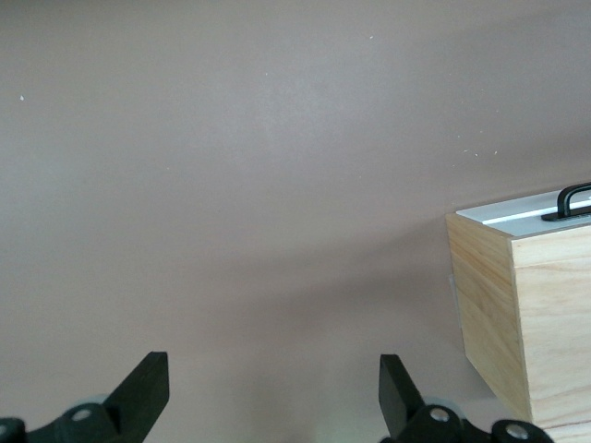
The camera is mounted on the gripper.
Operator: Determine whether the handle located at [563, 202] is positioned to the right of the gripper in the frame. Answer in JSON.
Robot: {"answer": true}
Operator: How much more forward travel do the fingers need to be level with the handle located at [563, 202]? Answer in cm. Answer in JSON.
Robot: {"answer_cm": 27.2}
